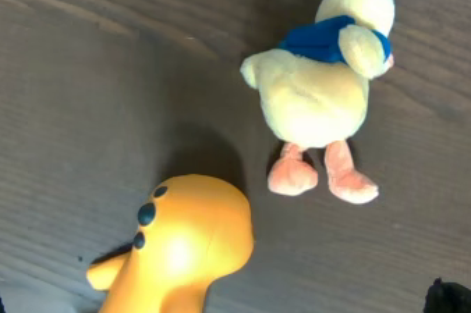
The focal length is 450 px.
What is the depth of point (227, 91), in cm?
31.7
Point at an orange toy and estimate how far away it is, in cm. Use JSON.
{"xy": [192, 244], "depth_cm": 24.0}
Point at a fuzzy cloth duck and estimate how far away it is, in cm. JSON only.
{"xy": [310, 75], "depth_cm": 25.5}
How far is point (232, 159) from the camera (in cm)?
31.1
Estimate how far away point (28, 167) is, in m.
0.301
